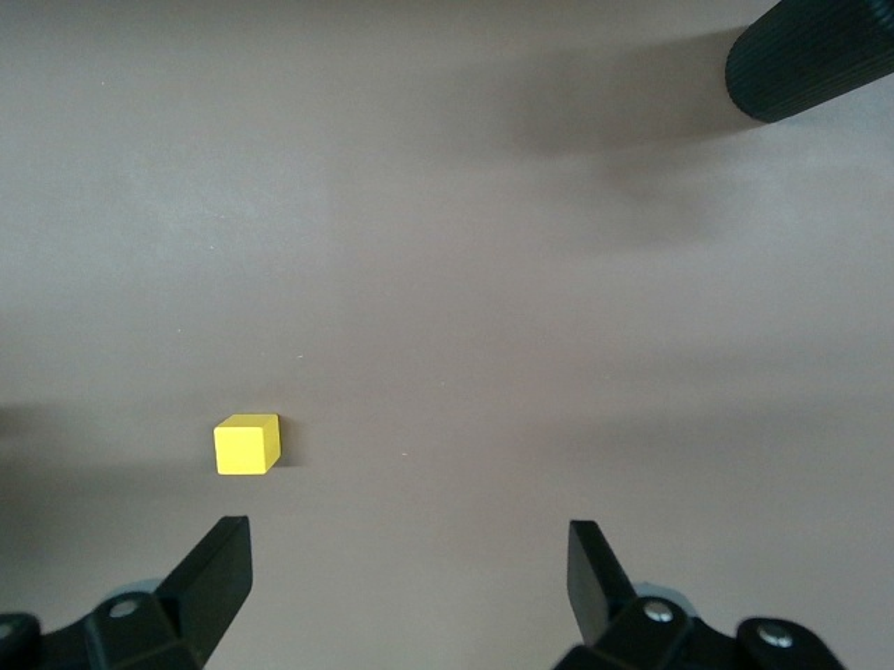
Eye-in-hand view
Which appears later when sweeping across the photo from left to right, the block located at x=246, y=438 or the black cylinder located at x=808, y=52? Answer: the black cylinder
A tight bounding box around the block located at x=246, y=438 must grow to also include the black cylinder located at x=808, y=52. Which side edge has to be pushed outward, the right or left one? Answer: right
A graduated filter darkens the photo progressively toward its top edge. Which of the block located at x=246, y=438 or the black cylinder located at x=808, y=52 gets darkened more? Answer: the black cylinder
